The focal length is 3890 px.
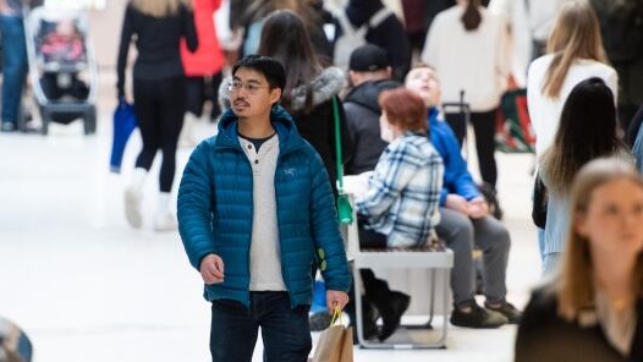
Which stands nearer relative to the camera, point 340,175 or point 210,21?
point 340,175

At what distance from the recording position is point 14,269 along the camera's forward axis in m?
22.0

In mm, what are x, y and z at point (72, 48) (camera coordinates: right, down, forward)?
(-2269, -1210, 35434)

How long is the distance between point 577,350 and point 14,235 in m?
20.4

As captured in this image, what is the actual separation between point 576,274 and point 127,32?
16.8m

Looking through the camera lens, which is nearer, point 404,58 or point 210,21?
point 404,58

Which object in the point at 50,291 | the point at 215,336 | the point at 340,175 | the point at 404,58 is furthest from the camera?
the point at 404,58

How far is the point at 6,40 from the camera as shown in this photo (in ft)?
120

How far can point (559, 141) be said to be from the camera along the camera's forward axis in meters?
12.6

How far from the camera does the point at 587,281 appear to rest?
8073mm

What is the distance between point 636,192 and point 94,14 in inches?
1580

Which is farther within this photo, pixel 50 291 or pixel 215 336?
pixel 50 291

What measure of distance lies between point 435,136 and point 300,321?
5913mm

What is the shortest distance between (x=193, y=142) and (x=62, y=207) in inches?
275

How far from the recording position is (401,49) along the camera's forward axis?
24744 millimetres

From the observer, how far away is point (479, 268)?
19846mm

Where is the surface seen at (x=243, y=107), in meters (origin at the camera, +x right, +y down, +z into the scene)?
(-0.25, -0.24, 12.61)

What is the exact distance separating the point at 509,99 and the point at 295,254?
14806 mm

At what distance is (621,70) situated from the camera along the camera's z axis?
88.6 feet

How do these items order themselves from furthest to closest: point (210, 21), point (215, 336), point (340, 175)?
point (210, 21), point (340, 175), point (215, 336)

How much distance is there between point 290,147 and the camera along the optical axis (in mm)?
12548

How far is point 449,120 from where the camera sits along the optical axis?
25.3m

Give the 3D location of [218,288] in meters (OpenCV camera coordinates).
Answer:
(-0.33, 0.34, 12.48)
